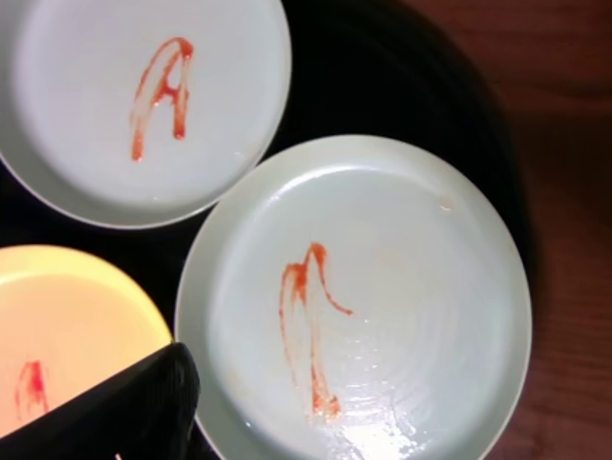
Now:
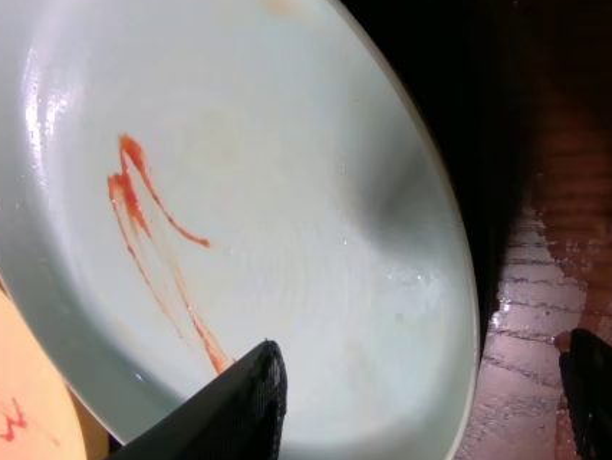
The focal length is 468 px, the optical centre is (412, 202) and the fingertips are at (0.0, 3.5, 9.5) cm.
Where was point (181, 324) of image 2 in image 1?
[299, 370]
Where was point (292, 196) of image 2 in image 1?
[424, 300]
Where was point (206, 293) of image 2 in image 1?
[331, 346]
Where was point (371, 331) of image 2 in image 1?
[445, 374]
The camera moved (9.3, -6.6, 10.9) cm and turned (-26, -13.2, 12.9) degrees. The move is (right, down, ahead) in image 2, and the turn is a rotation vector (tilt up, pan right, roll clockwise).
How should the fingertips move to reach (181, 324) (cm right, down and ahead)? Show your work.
In image 1: (299, 370)
Lens distortion: small
With the camera's turn undone = (299, 370) rotated by (26, 13.2, -12.9) degrees = (427, 158)
Shift in x = 427 - 181 = 246 px
Pixels from centre = 427 - 412 = 15 px
Depth = (focal length · move right - pixels from centre · move ahead) / shift = (468 · 9.3 - 15 · 10.9) / 246 = (4352.4 - 163.5) / 246 = 4188.9 / 246 = 17.0 cm
Right of the camera = (x - centre x) · depth / focal length = (181 - 412) · 17.0 / 468 = -8.4 cm
Down from the camera = (y - centre y) · depth / focal length = (324 - 202) · 17.0 / 468 = 4.4 cm
From the fingertips = (right, down, depth) - fingertips = (-8.4, 4.4, 17.0) - (0.0, 3.5, 9.5) = (-8.4, 0.9, 7.5) cm
Between the fingers? no
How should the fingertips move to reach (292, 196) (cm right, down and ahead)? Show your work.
In image 1: (424, 300)
Lens distortion: small
With the camera's turn undone = (424, 300) rotated by (26, 13.2, -12.9) degrees = (534, 66)
Shift in x = 534 - 292 = 242 px
Pixels from centre = 534 - 412 = 122 px
Depth = (focal length · move right - pixels from centre · move ahead) / shift = (468 · 9.3 - 122 · 10.9) / 242 = (4352.4 - 1329.8) / 242 = 3022.6 / 242 = 12.5 cm
Right of the camera = (x - centre x) · depth / focal length = (292 - 412) · 12.5 / 468 = -3.2 cm
Down from the camera = (y - centre y) · depth / focal length = (196 - 202) · 12.5 / 468 = -0.2 cm
From the fingertips = (right, down, depth) - fingertips = (-3.2, -0.2, 12.5) - (0.0, 3.5, 9.5) = (-3.2, -3.7, 3.0) cm
Between the fingers? no
